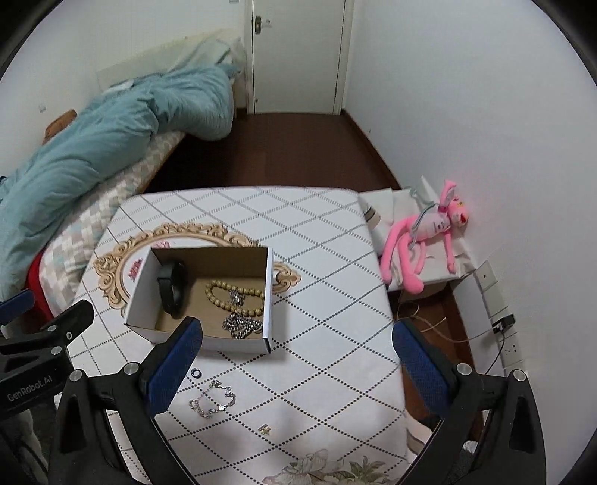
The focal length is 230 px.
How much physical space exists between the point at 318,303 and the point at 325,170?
116.9 centimetres

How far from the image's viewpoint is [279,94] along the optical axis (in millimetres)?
1832

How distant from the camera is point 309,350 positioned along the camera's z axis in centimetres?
27.9

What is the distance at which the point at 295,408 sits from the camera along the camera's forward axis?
0.760 feet

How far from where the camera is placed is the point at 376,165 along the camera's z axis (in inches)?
55.79

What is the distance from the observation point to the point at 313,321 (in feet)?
1.00

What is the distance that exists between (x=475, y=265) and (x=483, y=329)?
222mm

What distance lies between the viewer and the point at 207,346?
0.814 feet

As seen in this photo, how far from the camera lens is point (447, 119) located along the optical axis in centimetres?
63.9

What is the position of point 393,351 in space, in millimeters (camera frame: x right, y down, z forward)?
(132, 136, 276)

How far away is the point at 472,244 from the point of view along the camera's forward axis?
622 millimetres

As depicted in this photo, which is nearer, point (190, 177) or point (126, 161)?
point (126, 161)

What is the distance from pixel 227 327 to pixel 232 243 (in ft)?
0.49

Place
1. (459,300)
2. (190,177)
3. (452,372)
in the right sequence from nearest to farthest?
(452,372)
(459,300)
(190,177)

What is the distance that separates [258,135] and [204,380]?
1.75 m

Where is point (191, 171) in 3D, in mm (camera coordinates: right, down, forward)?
(-671, -518, 1287)

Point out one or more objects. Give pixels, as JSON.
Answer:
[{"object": "loose silver bracelet", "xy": [213, 401]}]

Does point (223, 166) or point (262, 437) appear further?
point (223, 166)
